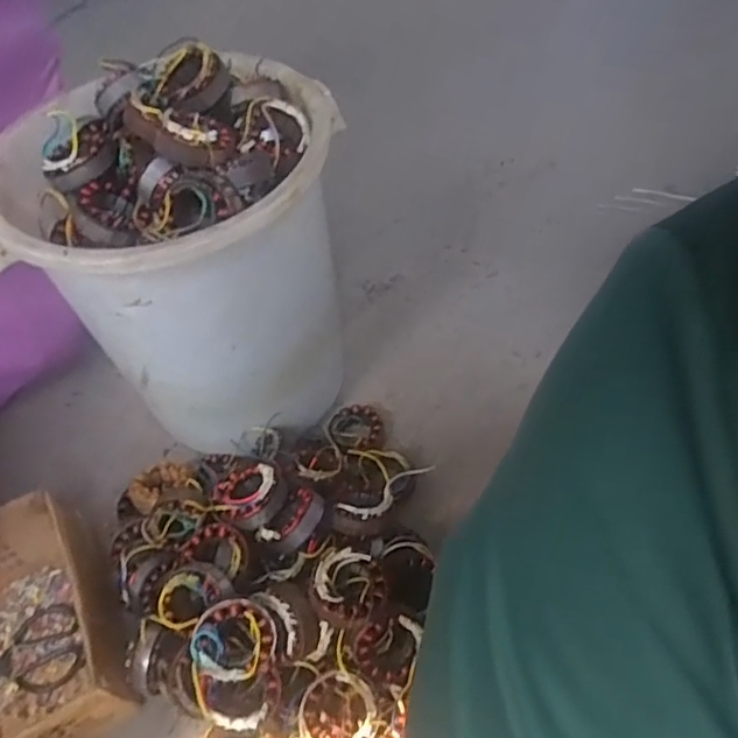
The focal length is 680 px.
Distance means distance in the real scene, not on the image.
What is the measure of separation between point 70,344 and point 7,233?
0.414 metres

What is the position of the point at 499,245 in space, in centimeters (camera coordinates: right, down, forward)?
(27.0, -25.4, 138.9)

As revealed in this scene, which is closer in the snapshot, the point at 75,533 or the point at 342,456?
the point at 75,533

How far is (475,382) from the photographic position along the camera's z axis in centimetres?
113.3

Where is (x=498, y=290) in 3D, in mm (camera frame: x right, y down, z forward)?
(244, -147, 1267)

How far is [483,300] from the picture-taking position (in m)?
1.250

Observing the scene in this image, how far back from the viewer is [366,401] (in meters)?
1.121

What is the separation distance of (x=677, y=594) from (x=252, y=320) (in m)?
0.771

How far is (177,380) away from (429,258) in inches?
24.10

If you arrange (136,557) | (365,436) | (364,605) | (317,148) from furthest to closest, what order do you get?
1. (365,436)
2. (136,557)
3. (317,148)
4. (364,605)

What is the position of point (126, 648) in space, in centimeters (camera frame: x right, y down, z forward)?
(-30.2, 34.9, 84.5)

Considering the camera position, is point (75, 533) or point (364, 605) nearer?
point (364, 605)

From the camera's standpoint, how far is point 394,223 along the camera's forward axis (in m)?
1.415

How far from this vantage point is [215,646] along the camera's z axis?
721mm

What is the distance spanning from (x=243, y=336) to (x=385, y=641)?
416 millimetres

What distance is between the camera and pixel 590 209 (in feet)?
4.355

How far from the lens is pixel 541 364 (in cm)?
115.3

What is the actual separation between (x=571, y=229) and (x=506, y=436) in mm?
513

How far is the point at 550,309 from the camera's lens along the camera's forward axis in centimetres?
119.8

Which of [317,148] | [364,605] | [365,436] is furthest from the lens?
[365,436]

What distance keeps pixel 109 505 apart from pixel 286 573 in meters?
0.408

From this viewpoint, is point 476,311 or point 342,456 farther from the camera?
point 476,311

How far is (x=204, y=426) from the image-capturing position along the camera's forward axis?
0.988 metres
